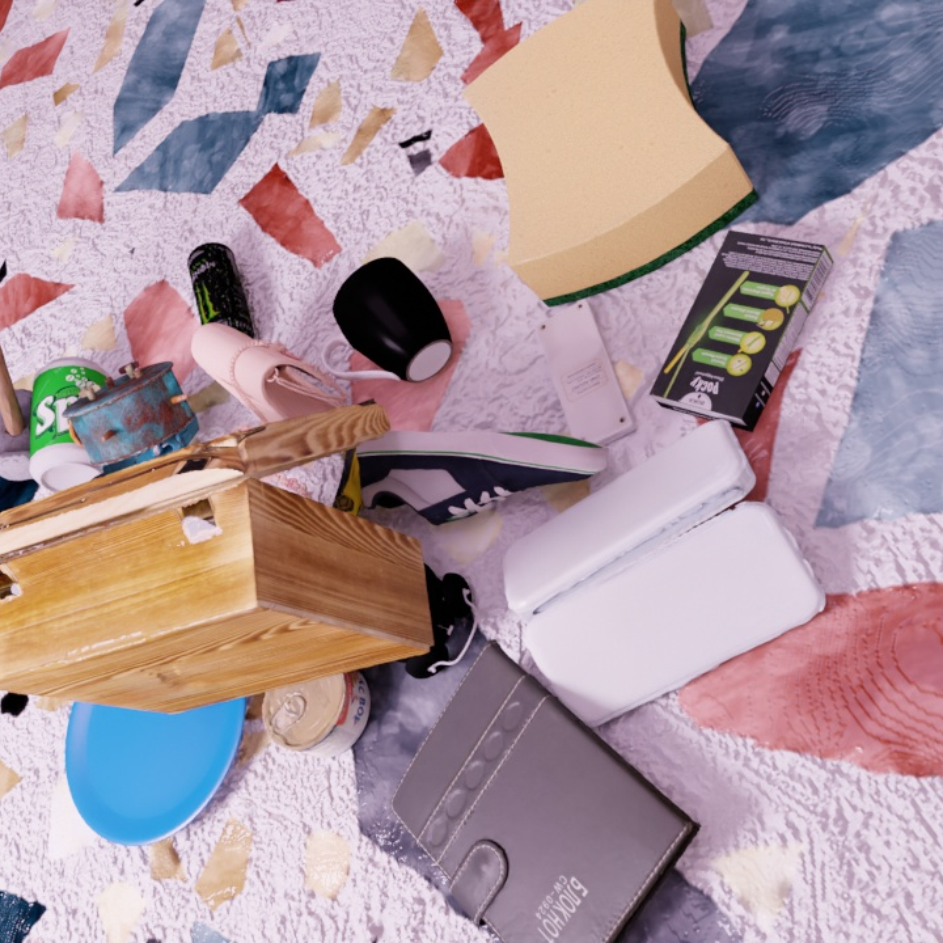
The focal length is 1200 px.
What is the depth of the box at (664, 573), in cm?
87.8
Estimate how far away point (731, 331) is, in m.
0.912
